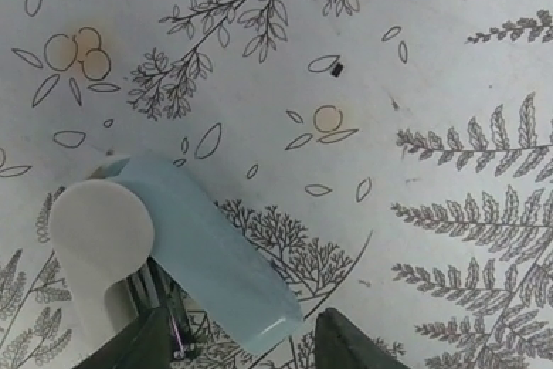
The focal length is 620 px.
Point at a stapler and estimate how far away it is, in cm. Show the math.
Location: (152, 247)
Endpoints: (87, 343), (227, 218)
Apparent span = √((227 − 87)² + (343 − 218)²) = 188 px
Real span ≈ 4.9 cm
Depth = focal length × real span / apparent span = 620 × 4.9 / 188 = 16.2 cm
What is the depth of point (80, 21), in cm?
15.7
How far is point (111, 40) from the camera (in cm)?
15.8
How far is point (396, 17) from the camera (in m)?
0.15
